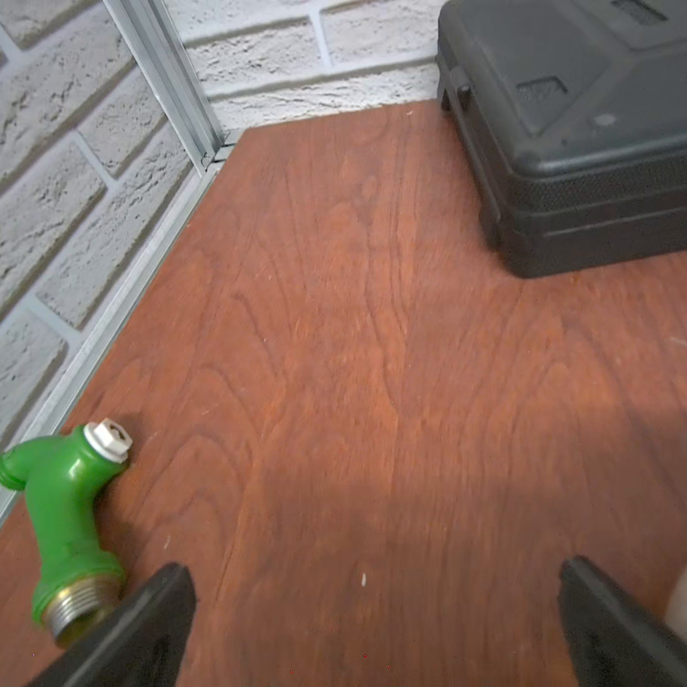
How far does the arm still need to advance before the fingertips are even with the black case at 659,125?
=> 109 mm.
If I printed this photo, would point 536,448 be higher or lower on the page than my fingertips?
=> Higher.
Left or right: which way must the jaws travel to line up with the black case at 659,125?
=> Right.
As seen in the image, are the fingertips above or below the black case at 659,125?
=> Below.
